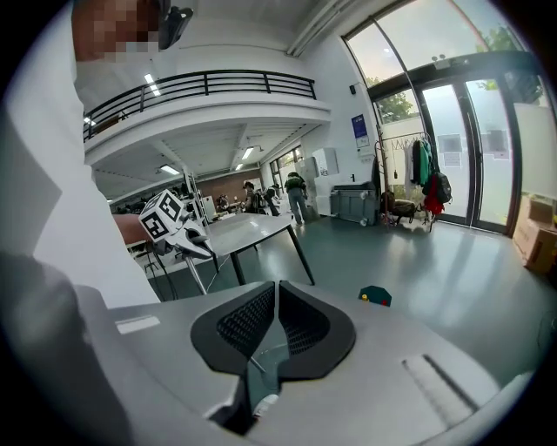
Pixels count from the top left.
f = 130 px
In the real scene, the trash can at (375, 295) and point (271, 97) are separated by 3.1m, point to point.
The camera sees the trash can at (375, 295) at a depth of 0.7m.
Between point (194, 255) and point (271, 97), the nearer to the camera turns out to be point (194, 255).
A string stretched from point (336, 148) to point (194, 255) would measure 3.5m.
